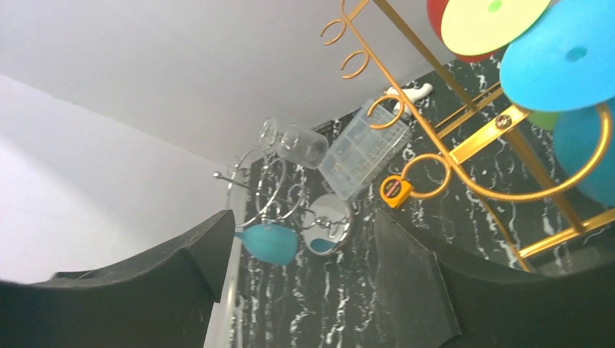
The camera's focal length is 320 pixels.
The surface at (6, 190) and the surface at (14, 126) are 0.153 m apart.
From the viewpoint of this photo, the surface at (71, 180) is 0.765 m away.
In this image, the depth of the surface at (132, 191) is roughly 0.861 m.
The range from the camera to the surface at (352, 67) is 0.674 m.
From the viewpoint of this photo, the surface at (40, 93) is 0.770 m away.
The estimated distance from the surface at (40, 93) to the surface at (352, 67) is 0.763 m.
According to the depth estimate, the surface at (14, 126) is 0.717 m from the camera.
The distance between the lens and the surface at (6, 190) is 0.675 m.
